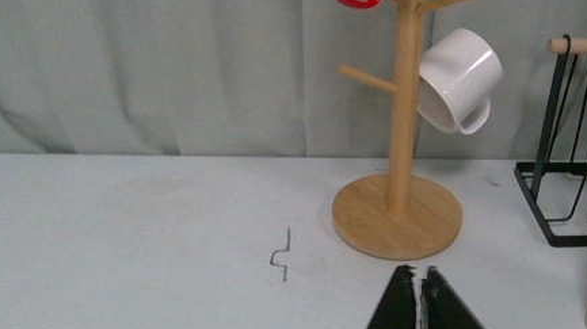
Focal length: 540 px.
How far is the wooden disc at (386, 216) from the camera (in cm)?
51.1
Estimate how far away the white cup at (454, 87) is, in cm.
47.6
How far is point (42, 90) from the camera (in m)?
0.562
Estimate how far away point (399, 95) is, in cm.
45.1
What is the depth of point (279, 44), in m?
0.528
